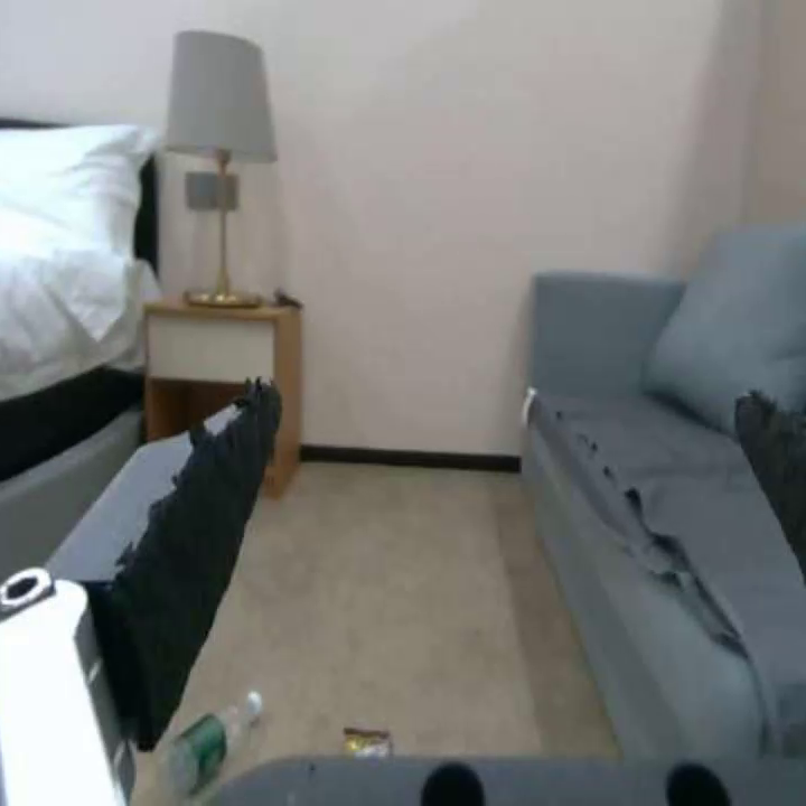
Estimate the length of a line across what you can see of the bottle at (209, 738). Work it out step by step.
Physical span ≈ 6.3 cm
Edges: (193, 724), (227, 754)
Span in the image = √((227 − 193)² + (754 − 724)²) = 45 px
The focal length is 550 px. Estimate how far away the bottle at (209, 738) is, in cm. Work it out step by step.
Depth = focal length × physical span ÷ span in the image = 550 × 6.3 ÷ 45 = 77.0 cm
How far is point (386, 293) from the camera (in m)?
1.973
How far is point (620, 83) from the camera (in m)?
1.907
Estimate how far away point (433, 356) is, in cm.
201.0
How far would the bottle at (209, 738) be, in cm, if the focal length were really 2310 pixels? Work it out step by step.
Depth = focal length × physical span ÷ span in the image = 2310 × 6.3 ÷ 45 = 323.4 cm
